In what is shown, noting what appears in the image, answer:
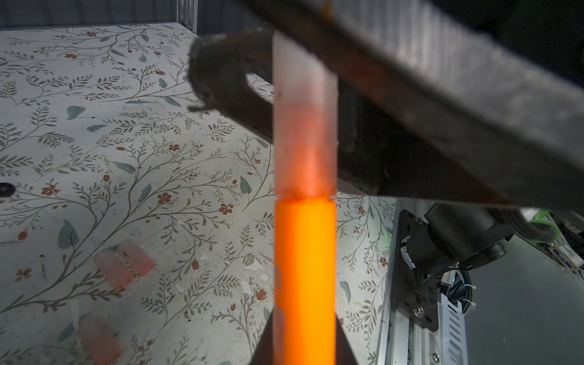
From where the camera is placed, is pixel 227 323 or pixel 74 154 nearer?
pixel 227 323

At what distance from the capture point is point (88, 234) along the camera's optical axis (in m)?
0.236

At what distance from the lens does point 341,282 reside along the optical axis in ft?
0.982

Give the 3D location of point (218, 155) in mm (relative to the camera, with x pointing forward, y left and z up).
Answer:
(368, 119, 41)

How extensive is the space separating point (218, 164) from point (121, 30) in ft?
1.321

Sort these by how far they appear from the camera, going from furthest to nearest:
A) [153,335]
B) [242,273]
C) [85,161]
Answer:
[85,161] → [242,273] → [153,335]

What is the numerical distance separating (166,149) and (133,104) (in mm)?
109

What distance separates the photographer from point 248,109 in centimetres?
6.8

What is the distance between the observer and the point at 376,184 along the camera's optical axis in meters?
0.094

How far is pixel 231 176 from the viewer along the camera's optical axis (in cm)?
34.9

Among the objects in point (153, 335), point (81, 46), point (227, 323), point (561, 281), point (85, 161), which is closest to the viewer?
point (153, 335)

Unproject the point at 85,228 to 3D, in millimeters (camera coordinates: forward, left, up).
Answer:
(239, 213, -45)

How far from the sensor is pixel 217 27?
658 millimetres

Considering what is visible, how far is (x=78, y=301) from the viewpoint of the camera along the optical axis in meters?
0.202

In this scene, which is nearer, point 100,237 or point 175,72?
point 100,237

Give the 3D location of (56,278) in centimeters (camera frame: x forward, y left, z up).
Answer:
(20.7, 20.9, -8.0)

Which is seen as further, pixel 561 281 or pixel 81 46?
pixel 561 281

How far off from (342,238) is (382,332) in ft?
0.411

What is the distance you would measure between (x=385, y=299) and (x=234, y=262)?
21.4cm

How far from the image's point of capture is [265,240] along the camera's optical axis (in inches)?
11.82

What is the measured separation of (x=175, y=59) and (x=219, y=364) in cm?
53.8

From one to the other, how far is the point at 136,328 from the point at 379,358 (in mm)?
257

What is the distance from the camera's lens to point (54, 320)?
0.190 m
